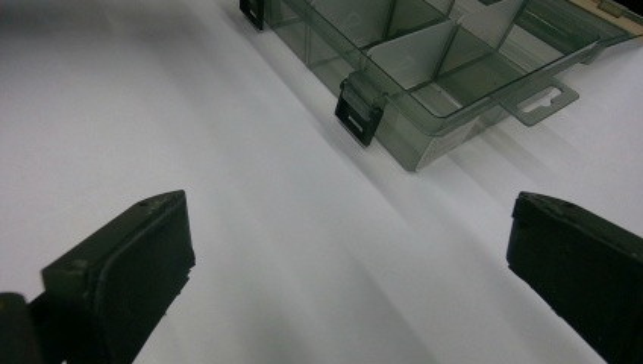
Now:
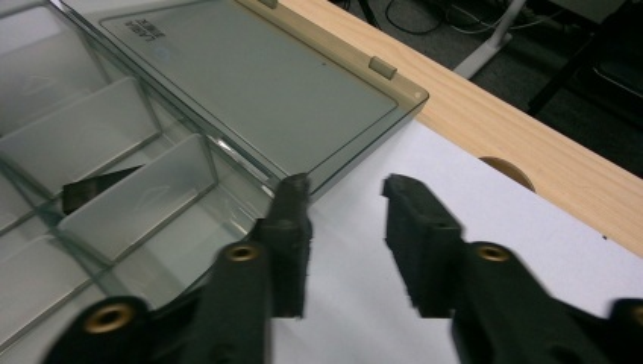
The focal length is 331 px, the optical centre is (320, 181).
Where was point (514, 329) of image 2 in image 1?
on the gripper
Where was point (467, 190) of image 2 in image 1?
out of view
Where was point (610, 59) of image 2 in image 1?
out of view
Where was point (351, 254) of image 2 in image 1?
[603, 113]
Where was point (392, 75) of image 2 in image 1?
[620, 14]
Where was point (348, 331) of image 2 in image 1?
[610, 153]
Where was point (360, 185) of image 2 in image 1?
[601, 77]
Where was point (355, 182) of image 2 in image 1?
[597, 74]
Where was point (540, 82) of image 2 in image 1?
out of view
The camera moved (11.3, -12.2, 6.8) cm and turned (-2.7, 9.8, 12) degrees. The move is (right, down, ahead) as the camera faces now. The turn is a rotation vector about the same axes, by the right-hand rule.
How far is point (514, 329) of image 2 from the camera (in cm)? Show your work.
Same point in image 1: it moves with the camera, so can't triangulate
Estimated depth ≈ 4.9 cm
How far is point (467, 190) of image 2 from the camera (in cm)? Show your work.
Same point in image 1: out of view, so can't triangulate
Estimated depth ≈ 19.1 cm
